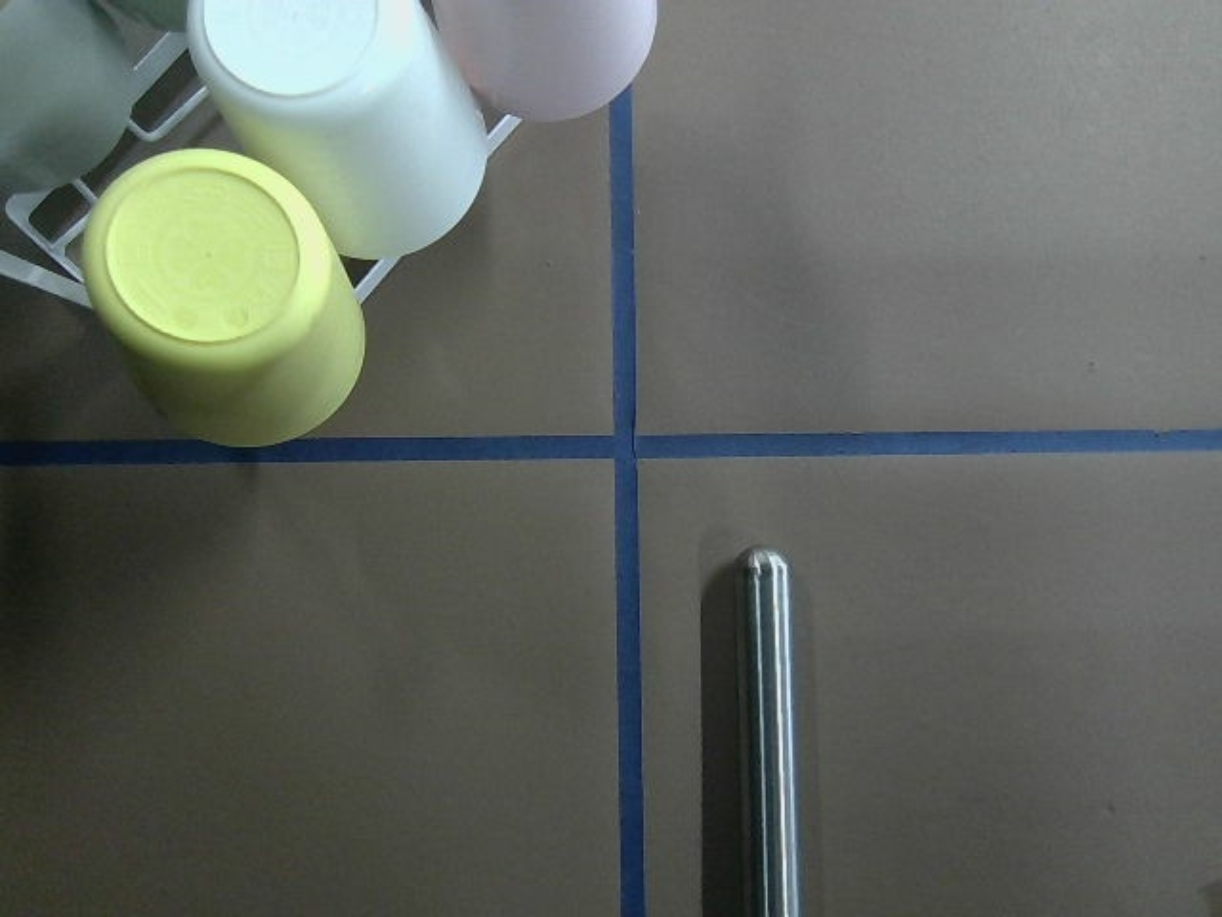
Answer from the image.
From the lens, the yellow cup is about 21.7 cm away.
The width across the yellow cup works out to 5.6 cm.
